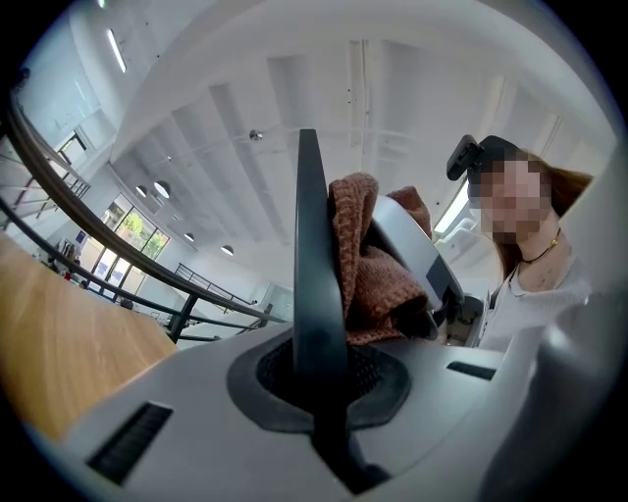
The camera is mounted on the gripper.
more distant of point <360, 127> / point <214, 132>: point <214, 132>
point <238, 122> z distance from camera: 7.5 ft
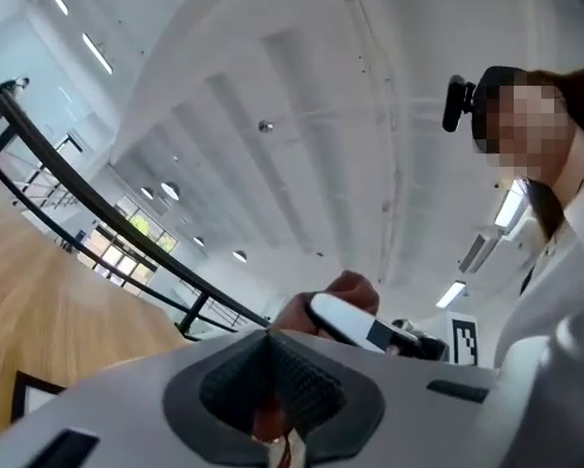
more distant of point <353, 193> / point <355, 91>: point <353, 193>
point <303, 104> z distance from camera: 7.9 ft
